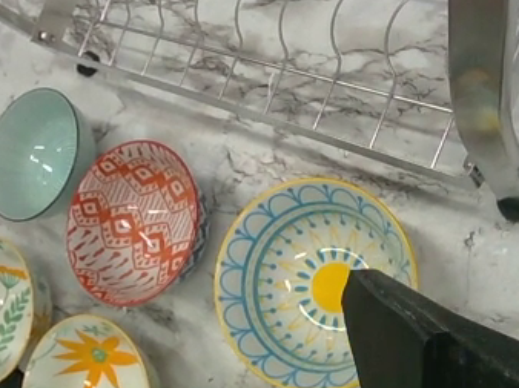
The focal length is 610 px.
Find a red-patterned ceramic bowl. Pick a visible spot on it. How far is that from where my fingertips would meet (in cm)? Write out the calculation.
Where the fingertips would meet: pixel (165, 279), depth ≈ 14.9 cm
Red-patterned ceramic bowl: pixel (134, 217), depth ≈ 47.6 cm
Ahead = object depth - fingertip depth = 47.6 - 14.9 = 32.7 cm
Right of the fingertips ≈ -3.9 cm
Down from the fingertips ≈ -0.9 cm
Straight-line distance = √(ahead² + right² + down²) = √(32.7² + (-3.9)² + (-0.9)²) = 32.9 cm
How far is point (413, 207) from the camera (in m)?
0.374
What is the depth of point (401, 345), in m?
0.111
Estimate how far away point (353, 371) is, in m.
0.340
